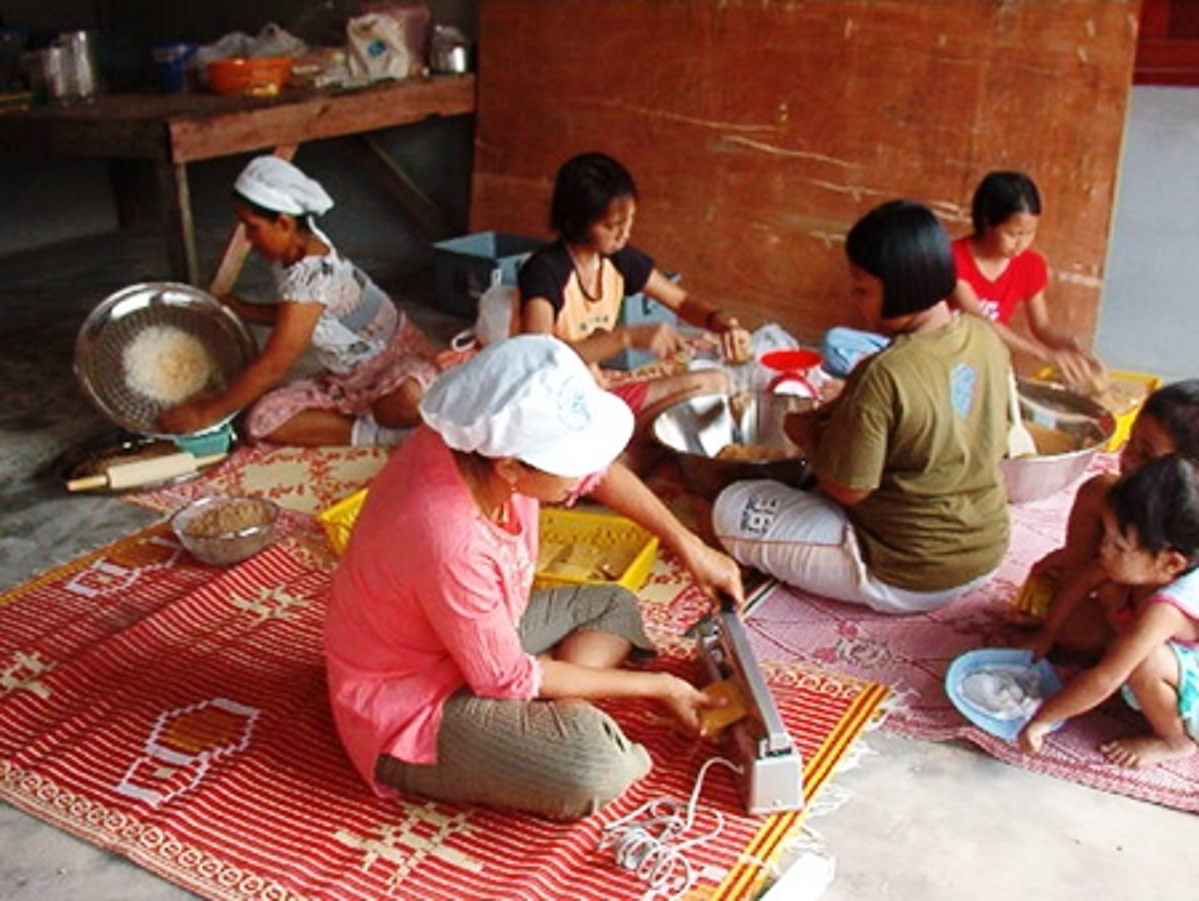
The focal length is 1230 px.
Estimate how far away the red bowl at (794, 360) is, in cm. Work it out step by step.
Opposite edges: (759, 361), (821, 359)
Actual size: about 18.0 cm
Size in pixels = sqrt((821 - 759)^2 + (361 - 359)^2) = 62 px
Depth = focal length * actual size / size in pixels = 1230 * 18.0 / 62 = 357.1 cm
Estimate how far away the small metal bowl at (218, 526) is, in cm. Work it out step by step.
Opposite edges: (169, 525), (280, 525)
Actual size: about 27.3 cm
Size in pixels = 280 - 169 = 111 px
Depth = focal length * actual size / size in pixels = 1230 * 27.3 / 111 = 302.5 cm
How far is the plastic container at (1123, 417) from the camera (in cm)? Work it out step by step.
Opposite edges: (1035, 377), (1161, 377)
Actual size: about 38.9 cm
Size in pixels = 1161 - 1035 = 126 px
Depth = focal length * actual size / size in pixels = 1230 * 38.9 / 126 = 379.7 cm
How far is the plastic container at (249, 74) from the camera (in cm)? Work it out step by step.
Opposite edges: (206, 78), (290, 75)
Actual size: about 33.3 cm
Size in pixels = sqrt((290 - 206)^2 + (78 - 75)^2) = 84 px
Depth = focal length * actual size / size in pixels = 1230 * 33.3 / 84 = 487.6 cm
